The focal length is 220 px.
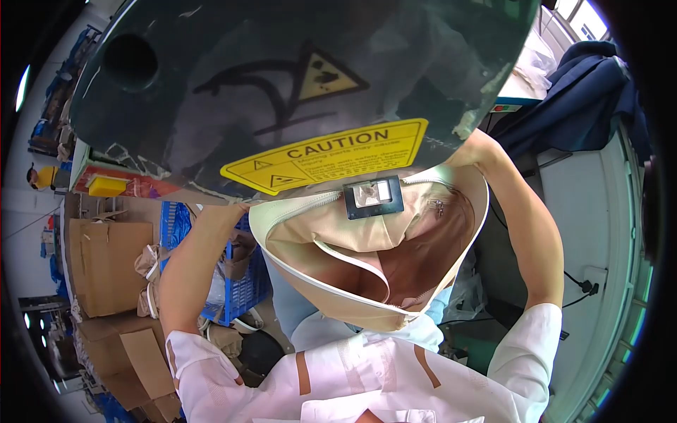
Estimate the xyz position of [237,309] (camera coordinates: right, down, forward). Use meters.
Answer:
(-0.389, 0.422, 0.805)

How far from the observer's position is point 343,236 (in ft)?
0.834

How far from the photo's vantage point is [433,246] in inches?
14.44

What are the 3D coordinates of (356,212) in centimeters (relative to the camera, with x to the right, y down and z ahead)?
(3.1, 0.2, 23.6)

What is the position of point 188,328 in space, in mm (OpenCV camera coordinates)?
(-211, 176, 242)

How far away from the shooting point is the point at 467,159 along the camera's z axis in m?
0.209

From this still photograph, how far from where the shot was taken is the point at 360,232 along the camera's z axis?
25.1cm

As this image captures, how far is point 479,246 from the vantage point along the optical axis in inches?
32.53

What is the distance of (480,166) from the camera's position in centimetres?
21.9

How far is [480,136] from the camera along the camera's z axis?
19.5 centimetres

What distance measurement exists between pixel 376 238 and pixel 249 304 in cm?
90.1

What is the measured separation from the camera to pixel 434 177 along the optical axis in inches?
9.44

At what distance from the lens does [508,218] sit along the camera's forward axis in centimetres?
21.7
